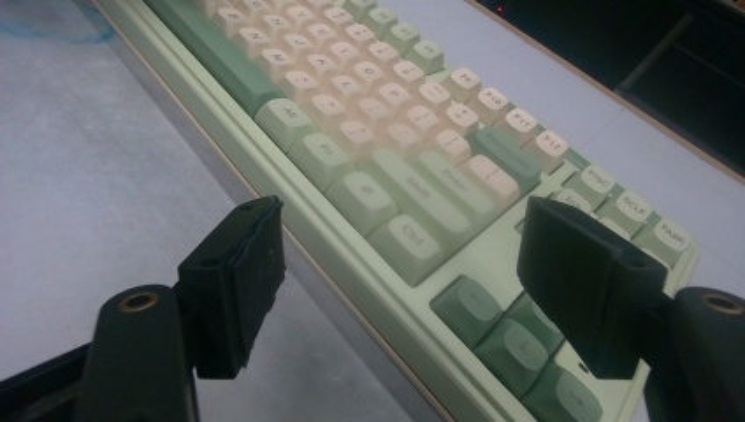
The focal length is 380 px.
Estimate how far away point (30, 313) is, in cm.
10.5
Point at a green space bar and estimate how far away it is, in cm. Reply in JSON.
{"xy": [239, 74], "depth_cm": 15.9}
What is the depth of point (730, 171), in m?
0.370
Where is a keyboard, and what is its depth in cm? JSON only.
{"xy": [362, 129], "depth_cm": 15.7}
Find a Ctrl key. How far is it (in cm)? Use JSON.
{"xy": [406, 247], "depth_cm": 12.5}
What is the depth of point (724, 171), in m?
0.367
